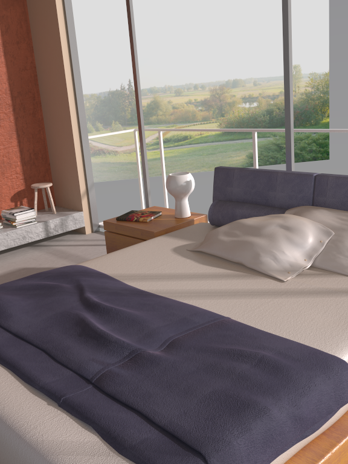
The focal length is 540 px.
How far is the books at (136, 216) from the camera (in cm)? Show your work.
Endpoints: (118, 216), (159, 216)
Physical size ≈ 33.2 cm
Size in pixels = 159 - 118 = 41 px
Distance from the camera = focal length × physical size / size in pixels = 540 × 33.2 / 41 = 437.3 cm
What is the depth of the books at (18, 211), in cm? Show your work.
Endpoints: (2, 214), (33, 208)
Physical size ≈ 34.6 cm
Size in pixels = √((33 - 2)² + (214 - 208)²) = 32 px
Distance from the camera = focal length × physical size / size in pixels = 540 × 34.6 / 32 = 583.9 cm
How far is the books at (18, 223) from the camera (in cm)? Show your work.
Endpoints: (3, 222), (36, 220)
Physical size ≈ 35.0 cm
Size in pixels = √((36 - 3)² + (222 - 220)²) = 33 px
Distance from the camera = focal length × physical size / size in pixels = 540 × 35.0 / 33 = 572.7 cm
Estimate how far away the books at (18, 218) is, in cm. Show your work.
Endpoints: (2, 217), (35, 217)
Physical size ≈ 36.2 cm
Size in pixels = 35 - 2 = 33 px
Distance from the camera = focal length × physical size / size in pixels = 540 × 36.2 / 33 = 592.4 cm
